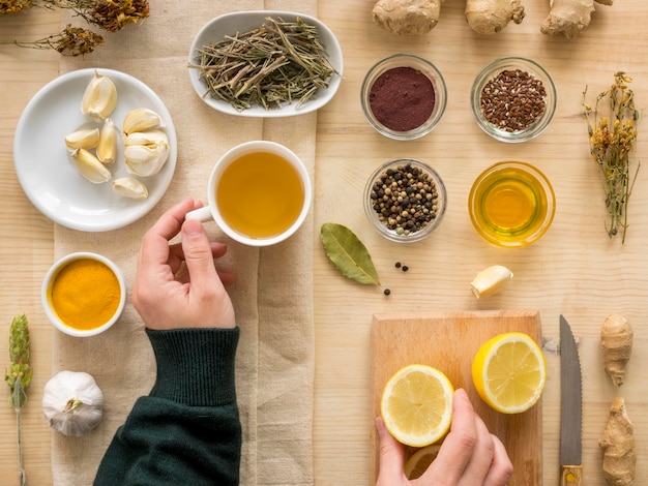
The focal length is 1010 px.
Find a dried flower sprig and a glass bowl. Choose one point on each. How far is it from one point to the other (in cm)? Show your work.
Dried flower sprig: at (614, 148), depth ≈ 87.6 cm
Glass bowl: at (403, 98), depth ≈ 86.6 cm
Offset across the image ≈ 18.9 cm
Depth offset = 87.6 - 86.6 = 1.0 cm
Distance = √(offset across the image² + depth offset²) = √(18.9² + 1.0²) = 18.9 cm
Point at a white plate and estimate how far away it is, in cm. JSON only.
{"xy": [59, 168], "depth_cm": 85.8}
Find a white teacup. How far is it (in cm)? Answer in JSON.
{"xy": [258, 193], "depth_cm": 83.7}
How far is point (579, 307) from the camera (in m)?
0.885
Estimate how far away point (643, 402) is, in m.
0.883
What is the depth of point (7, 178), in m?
0.869
